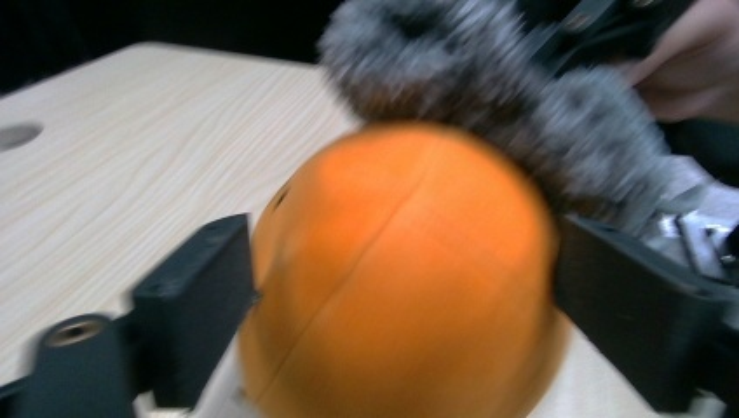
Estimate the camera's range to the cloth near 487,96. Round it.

11 centimetres

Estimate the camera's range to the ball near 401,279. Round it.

10 centimetres

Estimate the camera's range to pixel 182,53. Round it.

50 centimetres

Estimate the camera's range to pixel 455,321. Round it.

10 centimetres

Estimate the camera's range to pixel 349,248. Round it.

10 centimetres

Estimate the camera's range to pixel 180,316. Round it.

6 centimetres

